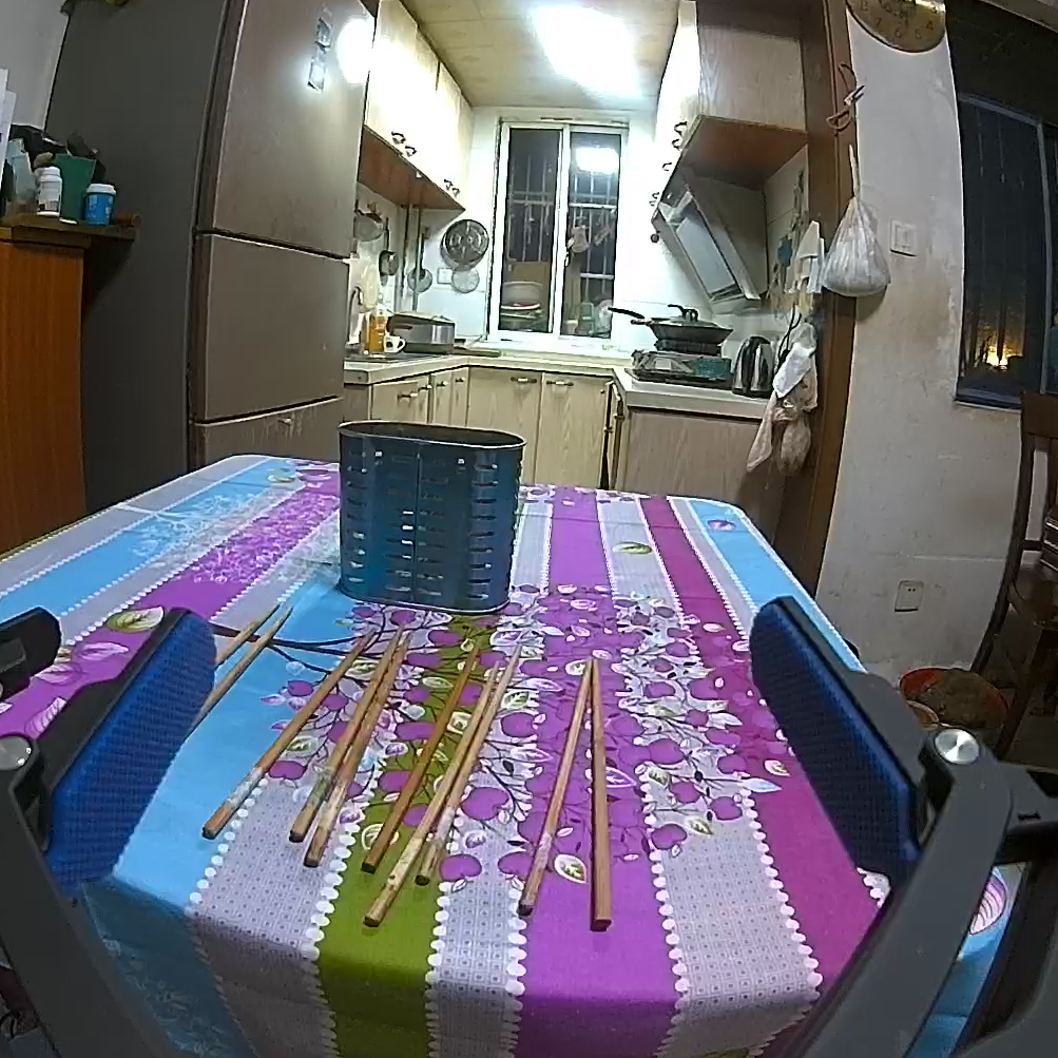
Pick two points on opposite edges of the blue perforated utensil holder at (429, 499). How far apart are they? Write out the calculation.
True span ≈ 14.3 cm
Edge pixels: (341, 508), (515, 524)
Apparent span = √((515 - 341)² + (524 - 508)²) = 175 px
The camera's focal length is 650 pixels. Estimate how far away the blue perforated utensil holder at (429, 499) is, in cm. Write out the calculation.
Depth = focal length · true span / apparent span = 650 · 14.3 / 175 = 53.1 cm
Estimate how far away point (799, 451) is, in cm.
160.3
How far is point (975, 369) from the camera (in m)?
1.474
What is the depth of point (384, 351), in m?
3.247
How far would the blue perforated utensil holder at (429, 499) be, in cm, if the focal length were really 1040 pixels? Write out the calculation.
Depth = focal length · true span / apparent span = 1040 · 14.3 / 175 = 85.0 cm
